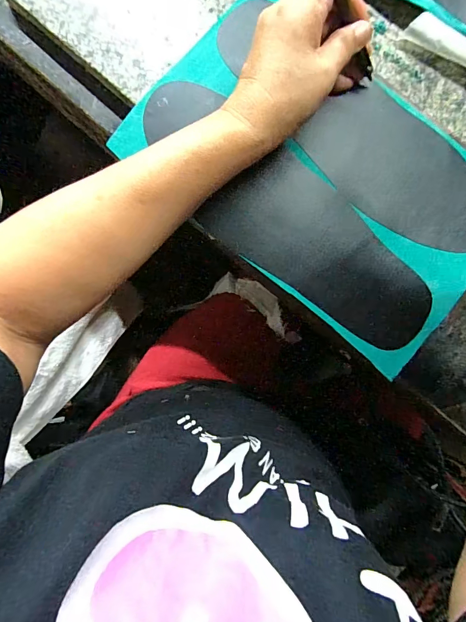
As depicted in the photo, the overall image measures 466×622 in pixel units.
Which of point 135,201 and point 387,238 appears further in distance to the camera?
point 387,238

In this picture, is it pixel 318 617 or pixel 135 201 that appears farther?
pixel 135 201

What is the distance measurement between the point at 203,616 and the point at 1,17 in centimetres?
47.0

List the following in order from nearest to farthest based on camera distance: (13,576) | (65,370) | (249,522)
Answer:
(13,576), (249,522), (65,370)

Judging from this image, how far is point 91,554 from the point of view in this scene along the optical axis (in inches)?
6.26

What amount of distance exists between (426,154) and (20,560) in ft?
1.227

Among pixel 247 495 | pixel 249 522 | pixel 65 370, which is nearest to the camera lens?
pixel 249 522

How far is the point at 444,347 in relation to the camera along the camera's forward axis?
0.351m

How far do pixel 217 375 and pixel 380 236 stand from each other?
0.263 metres

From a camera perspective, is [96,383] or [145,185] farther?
[96,383]

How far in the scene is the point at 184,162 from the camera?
0.241 m

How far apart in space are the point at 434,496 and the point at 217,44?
474mm

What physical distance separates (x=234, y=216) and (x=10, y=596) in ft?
0.847

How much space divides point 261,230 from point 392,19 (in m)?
0.239

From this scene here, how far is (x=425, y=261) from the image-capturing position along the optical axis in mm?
303

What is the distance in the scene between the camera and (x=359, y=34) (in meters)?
0.257

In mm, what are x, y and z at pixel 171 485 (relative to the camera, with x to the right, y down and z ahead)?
(-34, 98, 213)

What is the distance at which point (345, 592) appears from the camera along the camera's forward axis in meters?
0.198

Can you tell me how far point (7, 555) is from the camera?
15.3cm

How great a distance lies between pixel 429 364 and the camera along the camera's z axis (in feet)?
1.177

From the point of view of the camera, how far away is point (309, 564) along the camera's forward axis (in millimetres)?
212

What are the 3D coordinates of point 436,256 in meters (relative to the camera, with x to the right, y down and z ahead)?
(0.167, -0.045, 0.305)

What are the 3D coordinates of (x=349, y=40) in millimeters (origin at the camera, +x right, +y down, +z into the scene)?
(81, -189, 255)
